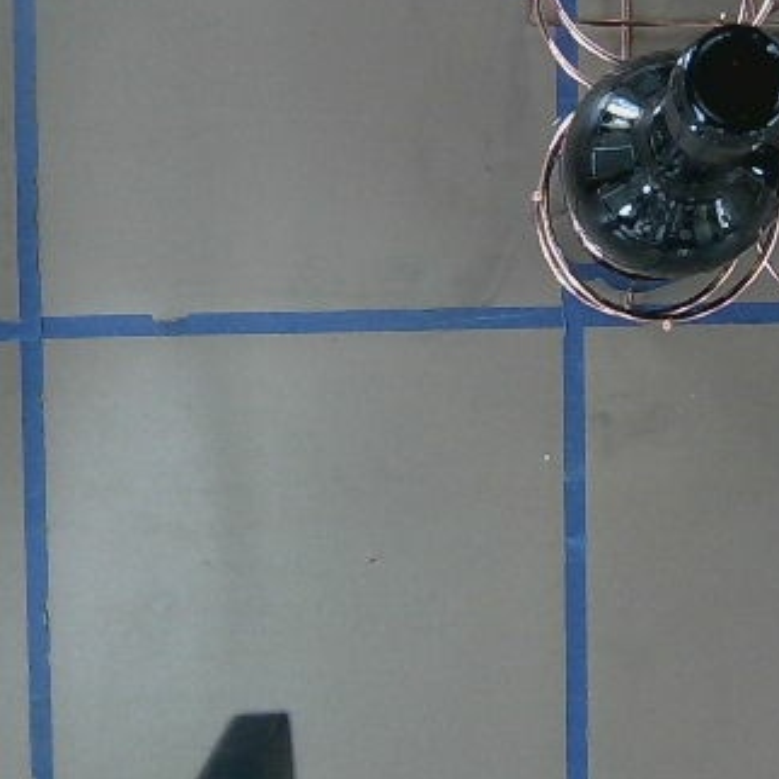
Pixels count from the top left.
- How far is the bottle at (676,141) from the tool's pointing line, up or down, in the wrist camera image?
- Up: 3.6 inches
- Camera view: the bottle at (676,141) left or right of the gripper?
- Right
